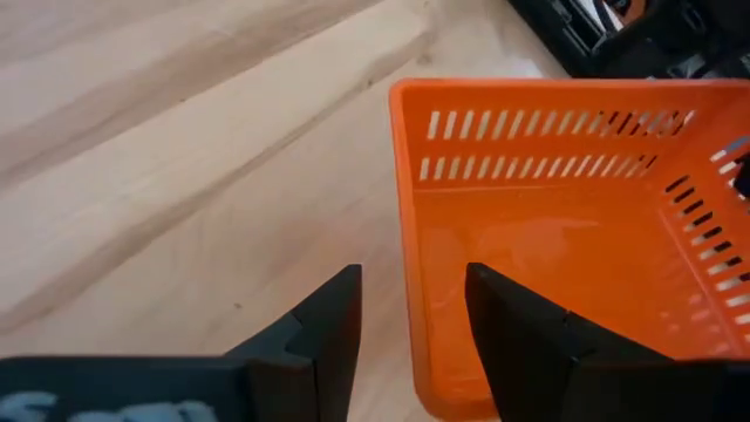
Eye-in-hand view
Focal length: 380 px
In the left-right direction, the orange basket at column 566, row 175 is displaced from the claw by 87 mm to the right.
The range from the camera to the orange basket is 193 mm.
